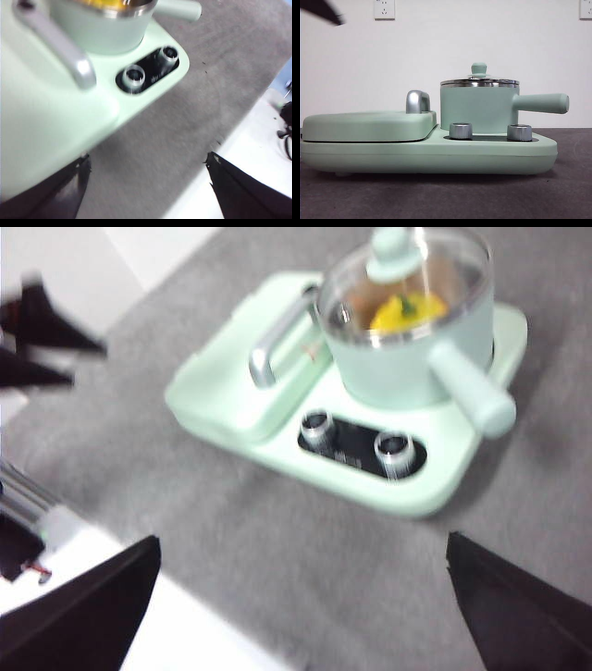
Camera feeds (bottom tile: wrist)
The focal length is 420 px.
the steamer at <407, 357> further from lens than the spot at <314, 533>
no
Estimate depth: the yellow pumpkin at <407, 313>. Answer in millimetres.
388mm
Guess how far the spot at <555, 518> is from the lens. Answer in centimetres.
34.5cm
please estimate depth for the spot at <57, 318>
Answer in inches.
13.1in
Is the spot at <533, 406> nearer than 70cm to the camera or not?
yes
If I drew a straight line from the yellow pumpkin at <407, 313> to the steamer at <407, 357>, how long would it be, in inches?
2.6in
